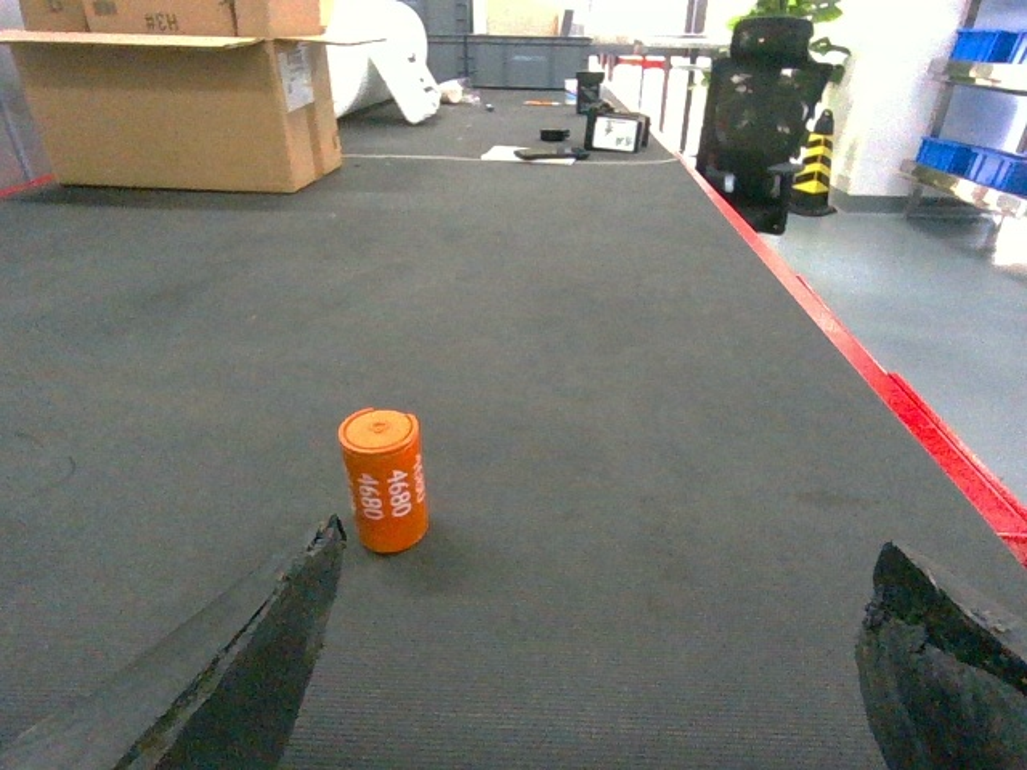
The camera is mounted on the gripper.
### How long does the orange cap measure from end to end?
9.1 centimetres

### Tell me the width of the orange cap in the real world.
4.4 centimetres

